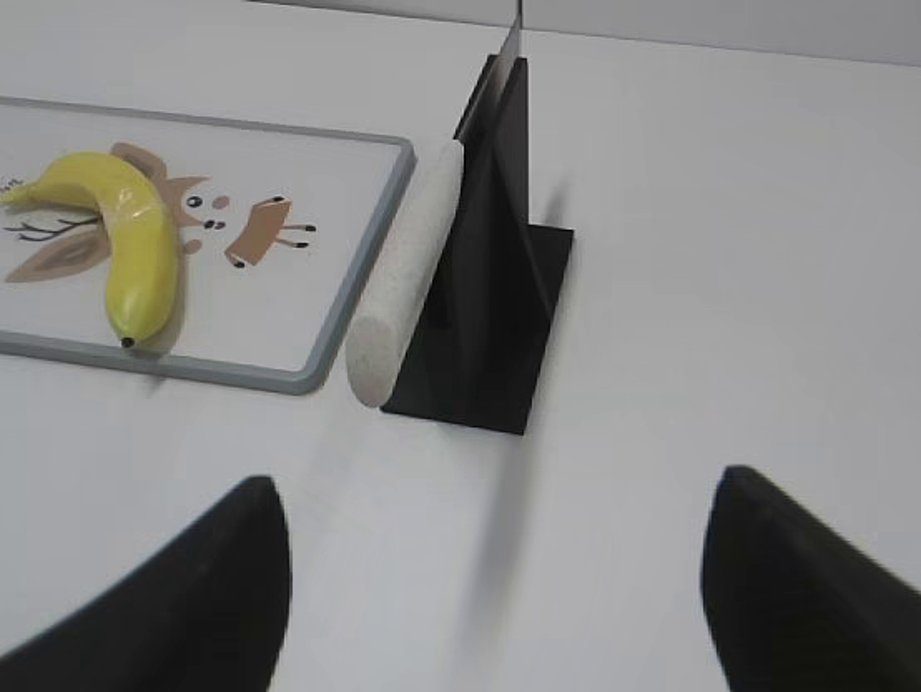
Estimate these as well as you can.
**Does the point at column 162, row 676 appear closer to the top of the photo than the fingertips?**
no

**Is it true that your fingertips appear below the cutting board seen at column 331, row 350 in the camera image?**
yes

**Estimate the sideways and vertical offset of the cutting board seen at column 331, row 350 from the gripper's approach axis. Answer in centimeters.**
8.8 left / 10.4 down

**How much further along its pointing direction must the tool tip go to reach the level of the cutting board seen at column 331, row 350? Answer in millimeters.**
319

